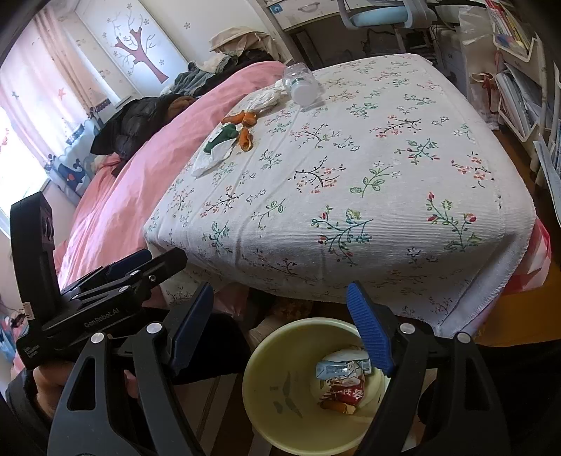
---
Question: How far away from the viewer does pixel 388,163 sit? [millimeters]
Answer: 166

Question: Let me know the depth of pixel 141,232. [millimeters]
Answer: 343

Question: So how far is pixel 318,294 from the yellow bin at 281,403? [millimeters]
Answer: 261

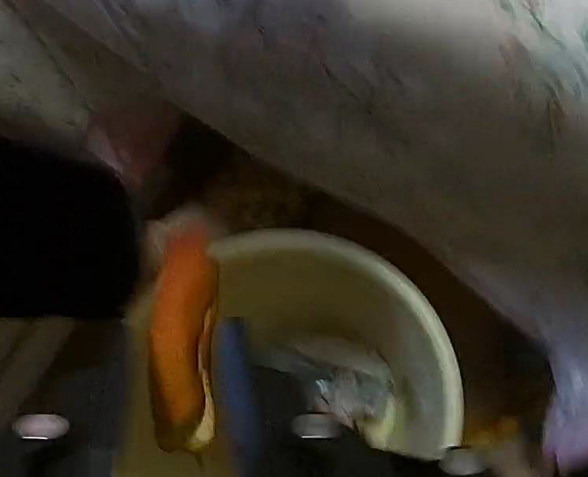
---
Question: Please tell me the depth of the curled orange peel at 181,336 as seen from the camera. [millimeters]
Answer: 112

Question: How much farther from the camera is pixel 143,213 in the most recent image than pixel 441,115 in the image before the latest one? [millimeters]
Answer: 275

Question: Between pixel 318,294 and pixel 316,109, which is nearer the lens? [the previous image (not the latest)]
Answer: pixel 318,294

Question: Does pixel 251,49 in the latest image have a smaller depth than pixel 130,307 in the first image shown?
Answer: no

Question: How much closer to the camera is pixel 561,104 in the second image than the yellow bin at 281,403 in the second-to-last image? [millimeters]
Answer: 182

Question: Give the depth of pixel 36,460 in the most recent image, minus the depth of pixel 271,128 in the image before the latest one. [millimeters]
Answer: -264

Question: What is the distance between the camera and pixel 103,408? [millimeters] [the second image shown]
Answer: 81

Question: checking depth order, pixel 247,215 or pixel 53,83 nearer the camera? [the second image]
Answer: pixel 53,83

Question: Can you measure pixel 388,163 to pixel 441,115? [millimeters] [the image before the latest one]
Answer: 111

